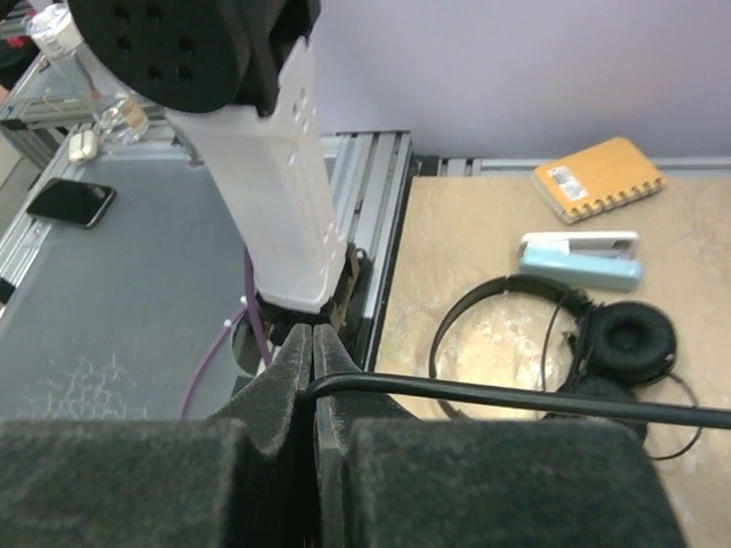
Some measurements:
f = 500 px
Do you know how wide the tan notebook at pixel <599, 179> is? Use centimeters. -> roughly 11.1cm
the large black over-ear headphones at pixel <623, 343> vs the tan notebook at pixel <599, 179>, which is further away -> the tan notebook
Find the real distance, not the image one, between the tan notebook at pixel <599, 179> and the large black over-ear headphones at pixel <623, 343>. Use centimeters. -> roughly 20.5cm
